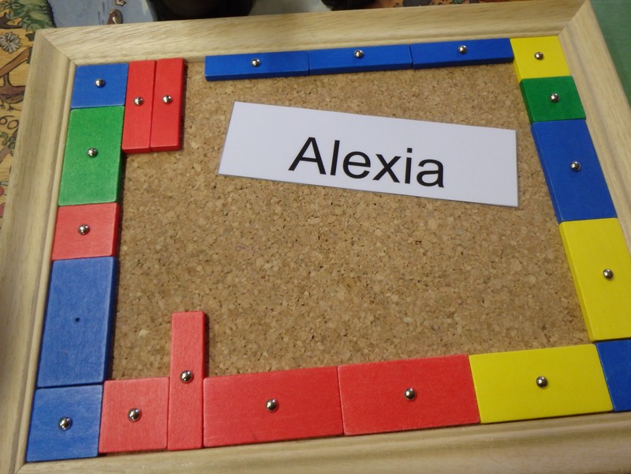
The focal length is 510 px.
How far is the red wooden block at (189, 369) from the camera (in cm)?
19.4
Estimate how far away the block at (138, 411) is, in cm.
18.9
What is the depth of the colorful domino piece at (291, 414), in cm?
19.1
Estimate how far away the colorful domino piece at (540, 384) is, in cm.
19.4
